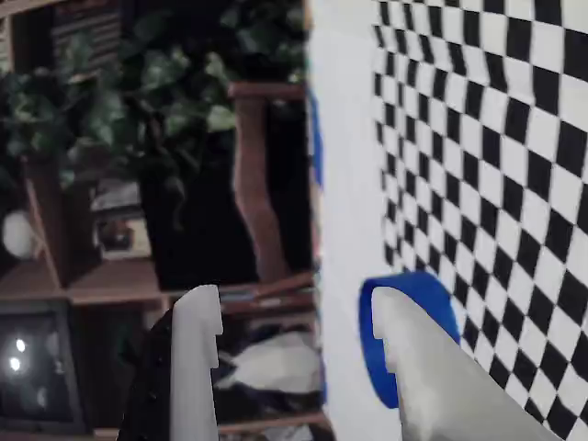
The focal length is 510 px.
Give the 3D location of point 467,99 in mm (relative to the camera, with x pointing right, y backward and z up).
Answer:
(74, -259, 64)

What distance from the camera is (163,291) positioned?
1.266 metres

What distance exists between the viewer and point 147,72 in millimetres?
875

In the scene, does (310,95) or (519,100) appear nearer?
(519,100)

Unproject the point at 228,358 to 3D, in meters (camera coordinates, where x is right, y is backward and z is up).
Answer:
(-0.300, -1.411, -0.417)

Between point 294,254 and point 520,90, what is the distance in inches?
26.56

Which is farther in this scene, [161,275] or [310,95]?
[161,275]

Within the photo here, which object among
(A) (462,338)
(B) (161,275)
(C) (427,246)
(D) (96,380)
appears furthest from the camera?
(D) (96,380)

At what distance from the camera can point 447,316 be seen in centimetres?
31.5

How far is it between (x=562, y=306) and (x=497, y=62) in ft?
0.393

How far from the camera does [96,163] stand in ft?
3.987

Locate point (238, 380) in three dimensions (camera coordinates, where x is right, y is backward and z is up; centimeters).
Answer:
(-27.2, -140.6, -48.5)

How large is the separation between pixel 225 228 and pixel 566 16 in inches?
40.25

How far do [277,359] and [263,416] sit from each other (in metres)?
0.227

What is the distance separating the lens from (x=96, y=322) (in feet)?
4.907

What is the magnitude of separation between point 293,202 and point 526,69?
67.8 cm

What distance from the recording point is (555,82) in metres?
0.184

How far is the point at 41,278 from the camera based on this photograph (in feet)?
4.755

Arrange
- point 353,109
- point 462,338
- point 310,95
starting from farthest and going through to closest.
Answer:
1. point 310,95
2. point 353,109
3. point 462,338

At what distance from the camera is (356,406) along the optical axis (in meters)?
0.600

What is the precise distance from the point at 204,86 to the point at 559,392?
881 mm

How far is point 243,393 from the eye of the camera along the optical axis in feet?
4.729

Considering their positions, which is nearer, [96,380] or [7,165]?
[7,165]
